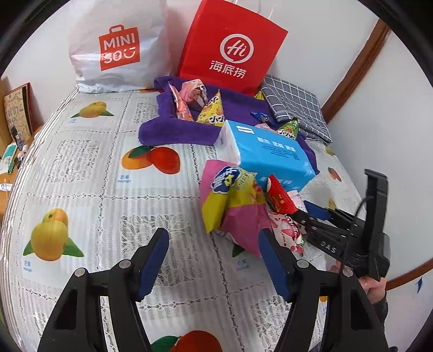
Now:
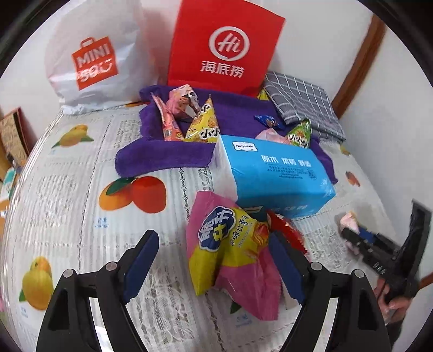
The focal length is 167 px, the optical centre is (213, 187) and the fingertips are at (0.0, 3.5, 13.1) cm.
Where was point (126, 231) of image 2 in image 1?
[147, 186]
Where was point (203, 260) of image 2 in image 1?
[215, 202]
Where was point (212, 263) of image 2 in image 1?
[222, 205]
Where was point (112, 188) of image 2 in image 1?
[134, 153]
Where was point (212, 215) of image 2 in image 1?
[222, 171]
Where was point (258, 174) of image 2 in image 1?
[255, 149]
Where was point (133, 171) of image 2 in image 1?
[153, 141]
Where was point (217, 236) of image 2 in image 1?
[227, 182]
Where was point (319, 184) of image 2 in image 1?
[302, 164]
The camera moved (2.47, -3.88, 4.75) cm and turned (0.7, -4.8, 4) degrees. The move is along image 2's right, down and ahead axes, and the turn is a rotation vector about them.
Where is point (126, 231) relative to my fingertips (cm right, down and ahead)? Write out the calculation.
Match in image 1: (147, 186)
Lens distortion: too large to triangulate
Estimated depth ≈ 14.8 cm
Right of the camera ≈ -8.8 cm
Down from the camera ≈ 4.4 cm
Offset = (right, down, depth) - fingertips = (-8.8, 4.4, 14.8) - (0.0, 3.5, 13.1) = (-8.8, 0.9, 1.7) cm
Between the fingers? no
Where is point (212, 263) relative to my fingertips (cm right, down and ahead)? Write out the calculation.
Match in image 1: (222, 205)
Lens distortion: too large to triangulate
Estimated depth ≈ 11.1 cm
Right of the camera ≈ -0.1 cm
Down from the camera ≈ 5.4 cm
Offset = (right, down, depth) - fingertips = (-0.1, 5.4, 11.1) - (0.0, 3.5, 13.1) = (-0.1, 1.9, -2.0) cm
Between the fingers? maybe
